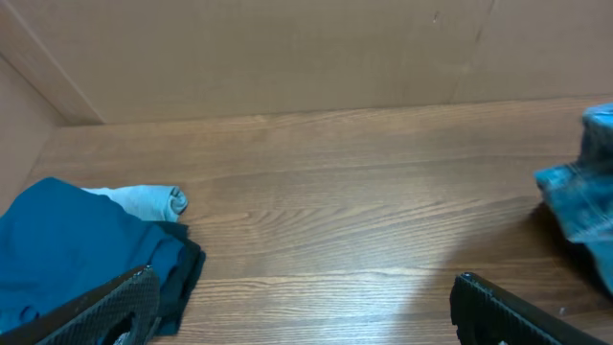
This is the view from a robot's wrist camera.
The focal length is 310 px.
Operator: Distance of the cardboard wall @ x=286, y=57 from the lens (cm)? Number only.
Robot: 61.6
Operator: Compute the norm of the vector from the cardboard wall @ x=286, y=57 to the pale grey-white garment @ x=144, y=199. In cm, please. Number only.
Robot: 37.7
Operator: Depth of the pale grey-white garment @ x=144, y=199 from the viewer (cm)? Number only.
Robot: 55.1
Operator: the dark teal-blue folded garment @ x=78, y=250 or the spot at pixel x=330, y=306 nearer to camera
Robot: dark teal-blue folded garment @ x=78, y=250
